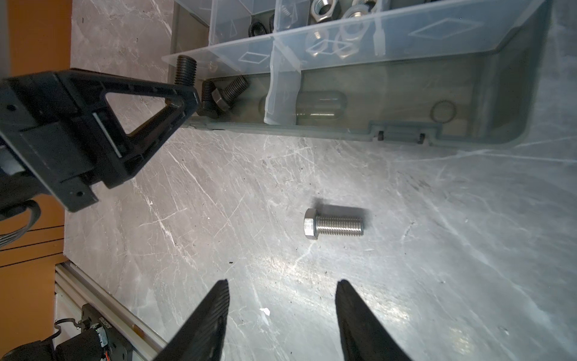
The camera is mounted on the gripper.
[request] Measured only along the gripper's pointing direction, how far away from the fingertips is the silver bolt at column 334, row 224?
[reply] Around 7.6 centimetres forward.
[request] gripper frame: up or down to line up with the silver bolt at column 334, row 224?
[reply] You'd move down.
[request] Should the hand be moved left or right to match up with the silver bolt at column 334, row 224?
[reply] Right, no doubt.
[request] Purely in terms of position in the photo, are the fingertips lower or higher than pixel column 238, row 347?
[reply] The fingertips are higher in the photo.
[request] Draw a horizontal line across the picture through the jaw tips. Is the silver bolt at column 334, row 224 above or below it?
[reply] In the picture, the silver bolt at column 334, row 224 is above the jaw tips.
